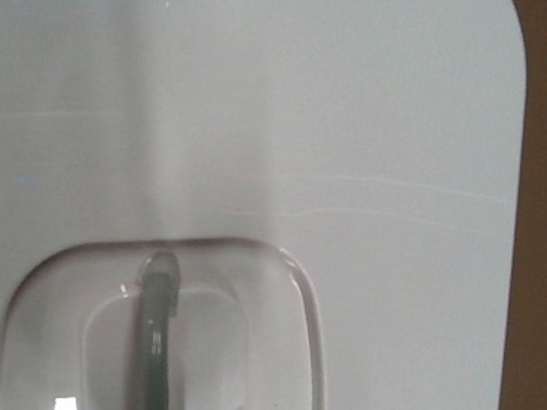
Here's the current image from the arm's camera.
the lid at column 342, row 116 vs the grey clip at column 156, row 339 farther - the lid
viewer distance to the point at column 98, row 337 - 6.3 inches
depth reading for the point at column 256, row 69 - 6.9 inches
depth of the point at column 418, row 110 - 7.6 inches
the point at column 355, row 168 distance to camera - 7.5 inches
depth at the point at column 543, row 404 - 17.7 inches
distance from camera to the point at column 403, row 109 - 7.5 inches
